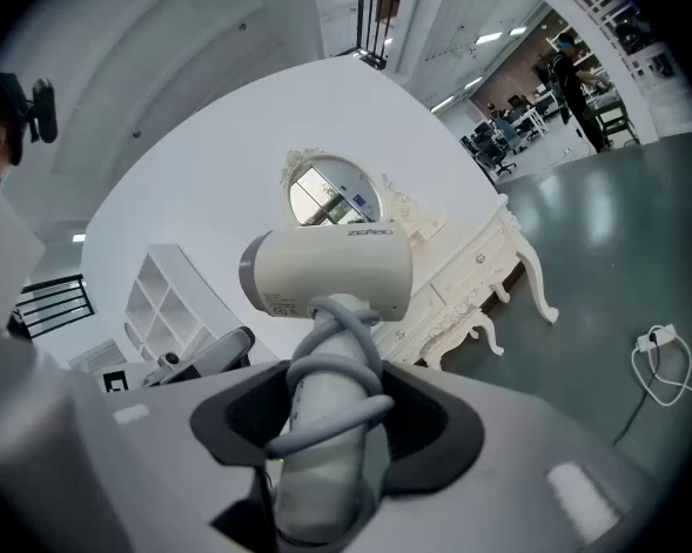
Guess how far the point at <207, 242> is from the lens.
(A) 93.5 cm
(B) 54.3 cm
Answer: A
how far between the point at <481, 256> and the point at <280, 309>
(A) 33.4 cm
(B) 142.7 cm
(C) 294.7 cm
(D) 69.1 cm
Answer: D
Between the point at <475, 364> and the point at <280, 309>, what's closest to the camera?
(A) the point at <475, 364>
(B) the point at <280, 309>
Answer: B
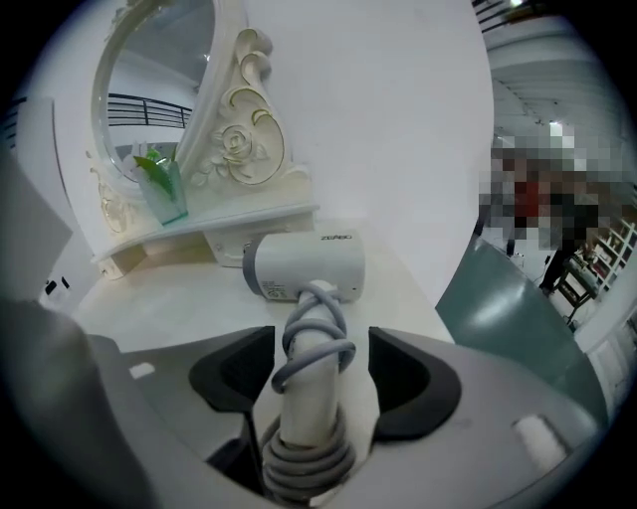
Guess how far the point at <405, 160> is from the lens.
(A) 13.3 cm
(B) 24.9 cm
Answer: B
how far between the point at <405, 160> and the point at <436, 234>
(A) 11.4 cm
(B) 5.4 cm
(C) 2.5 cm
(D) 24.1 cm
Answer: D
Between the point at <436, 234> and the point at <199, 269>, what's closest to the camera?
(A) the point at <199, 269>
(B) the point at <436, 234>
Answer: A
